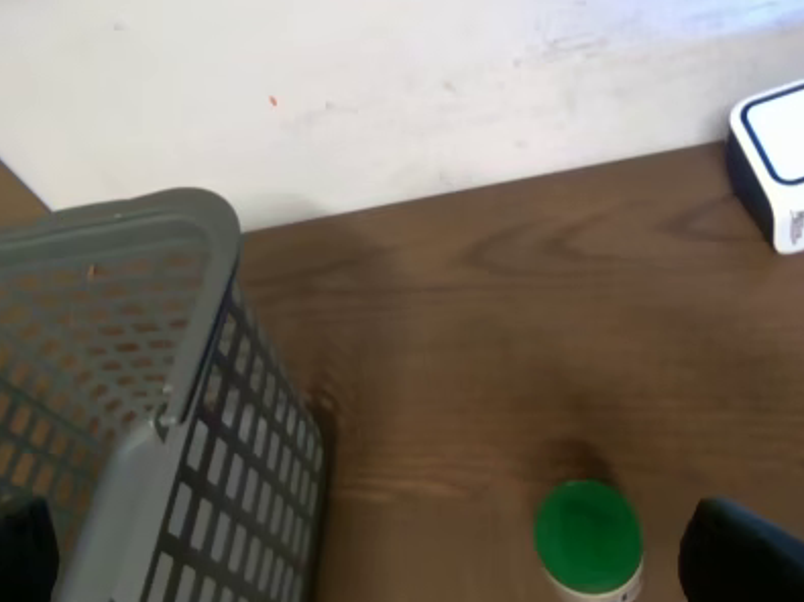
Question: Can I get the width of the ribbed green cap?
Answer: 6.2 cm

